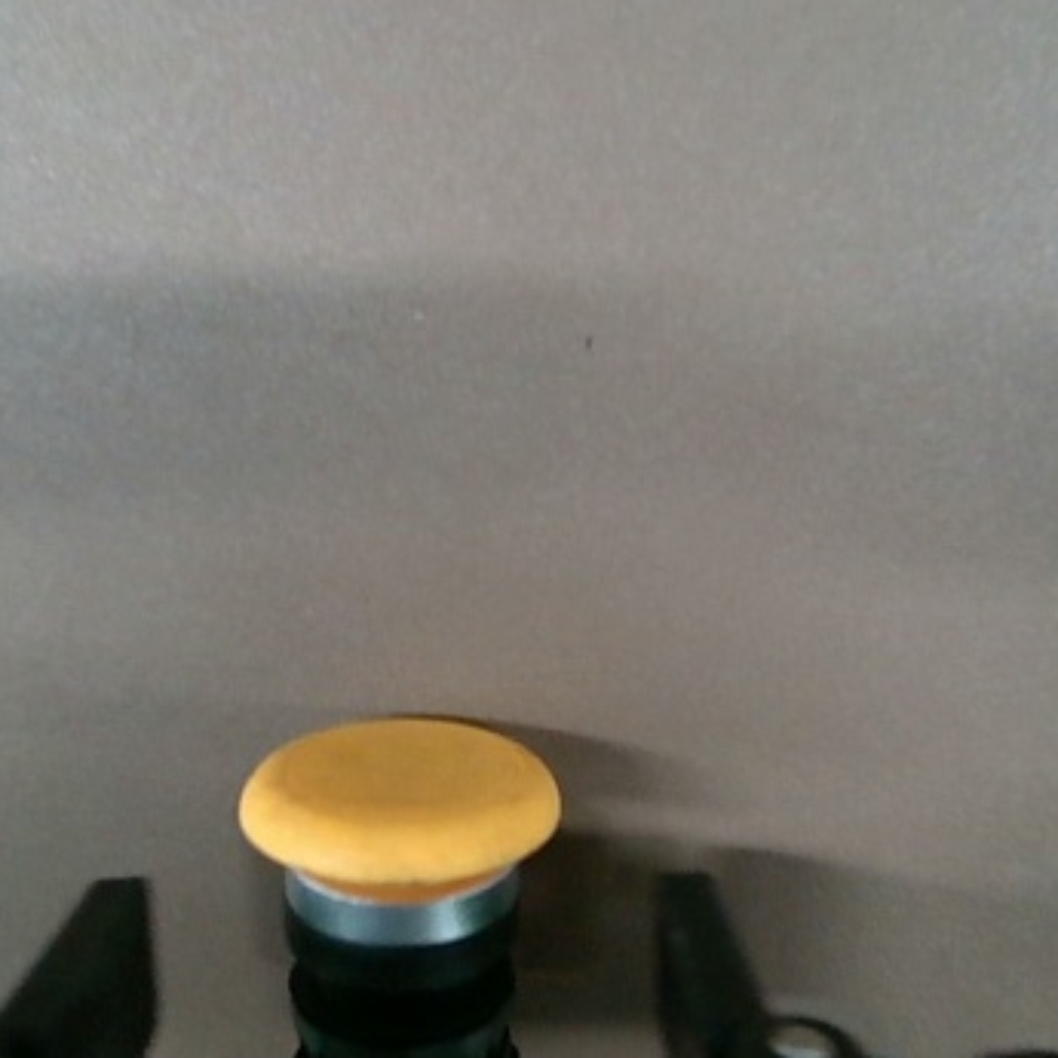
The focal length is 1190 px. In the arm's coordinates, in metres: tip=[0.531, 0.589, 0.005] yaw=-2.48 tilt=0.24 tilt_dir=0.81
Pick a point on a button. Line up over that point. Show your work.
Button: pixel (400, 805)
Going straight down, the gripper lands at: (404, 921)
Gap right in the picture ≈ 0.005 m
Gap up in the picture ≈ 0.026 m
Picture right, in the arm's axes = (cos(yaw), sin(yaw)) = (cos(-2.48), sin(-2.48)) = (-0.789, -0.614)
Picture up, in the arm's axes = (-sin(yaw), cos(yaw)) = (0.614, -0.789)
Move = gap right × picture right + gap up × picture up = 0.005 × (-0.789, -0.614) + 0.026 × (0.614, -0.789) = (0.012, -0.024) m
New position = tip + move = (0.531, 0.589) + (0.012, -0.024) = (0.543, 0.565) m
Distance to move = √(0.012² + (-0.024)²) = 0.027 m
Lined up already (within 0.02 m)? 0.027 ≥ 0.02, so no
